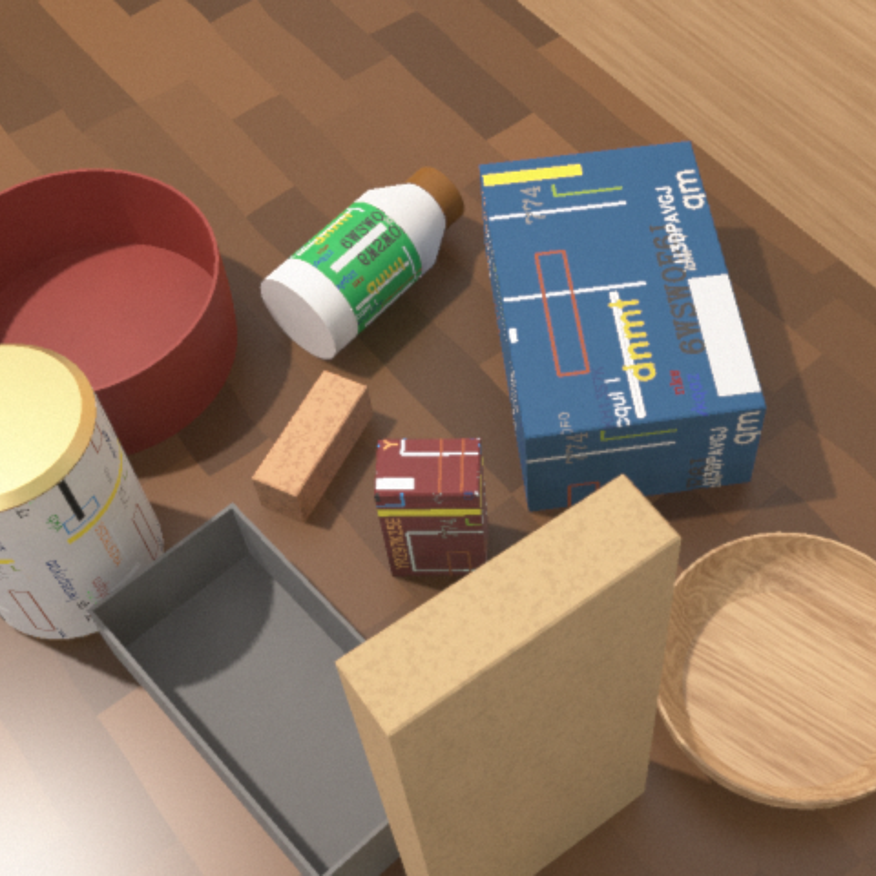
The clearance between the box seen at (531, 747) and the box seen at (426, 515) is 8.8 centimeters.
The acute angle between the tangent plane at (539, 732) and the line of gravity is 0°.
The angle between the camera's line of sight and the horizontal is 57°.
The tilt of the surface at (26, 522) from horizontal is 90°.
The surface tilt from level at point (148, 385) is 90°.
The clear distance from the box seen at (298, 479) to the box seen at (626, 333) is 6.2 centimeters.
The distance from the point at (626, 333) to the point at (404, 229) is 12.5 centimeters.
